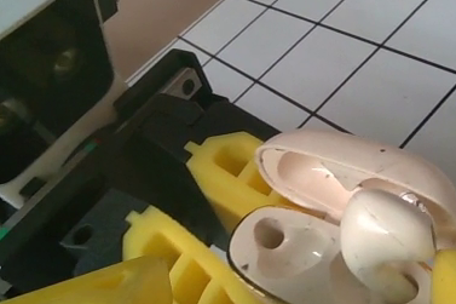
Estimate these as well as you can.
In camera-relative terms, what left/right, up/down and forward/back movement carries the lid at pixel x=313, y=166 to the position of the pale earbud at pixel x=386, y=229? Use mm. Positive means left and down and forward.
[-13, +9, -25]

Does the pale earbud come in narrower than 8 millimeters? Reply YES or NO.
NO

